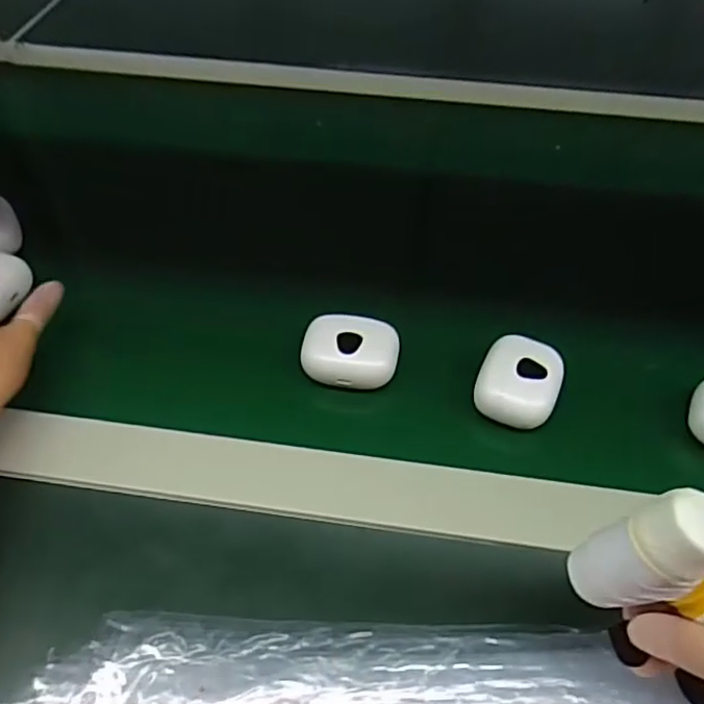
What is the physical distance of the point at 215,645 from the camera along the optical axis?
294 millimetres

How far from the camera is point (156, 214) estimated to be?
0.682 meters

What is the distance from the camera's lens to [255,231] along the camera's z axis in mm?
716

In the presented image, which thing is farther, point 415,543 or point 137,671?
point 415,543

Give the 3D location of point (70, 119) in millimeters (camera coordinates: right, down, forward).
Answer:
(-296, -245, 665)

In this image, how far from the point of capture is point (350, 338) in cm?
38.9

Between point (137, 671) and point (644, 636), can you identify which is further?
point (137, 671)

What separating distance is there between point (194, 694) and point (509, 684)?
13.9 cm

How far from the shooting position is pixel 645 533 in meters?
0.212

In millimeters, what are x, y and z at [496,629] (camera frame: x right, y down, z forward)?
(68, 131, 299)

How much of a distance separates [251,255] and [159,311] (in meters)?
0.120

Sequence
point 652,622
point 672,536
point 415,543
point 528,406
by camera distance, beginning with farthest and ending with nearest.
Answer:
1. point 528,406
2. point 415,543
3. point 652,622
4. point 672,536

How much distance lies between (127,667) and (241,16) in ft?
3.133

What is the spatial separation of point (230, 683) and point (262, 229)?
528 millimetres

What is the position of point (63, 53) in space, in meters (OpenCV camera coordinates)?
(-0.299, -0.309, 0.655)

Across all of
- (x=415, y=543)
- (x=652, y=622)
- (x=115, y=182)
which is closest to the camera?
(x=652, y=622)

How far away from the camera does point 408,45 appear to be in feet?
3.327

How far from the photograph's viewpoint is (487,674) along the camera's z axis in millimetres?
284

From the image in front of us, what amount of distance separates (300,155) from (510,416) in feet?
1.542

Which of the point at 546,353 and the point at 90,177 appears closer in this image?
the point at 546,353

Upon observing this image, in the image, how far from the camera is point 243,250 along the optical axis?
0.713 metres

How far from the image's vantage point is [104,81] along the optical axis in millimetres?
659

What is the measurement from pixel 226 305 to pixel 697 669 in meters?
0.575
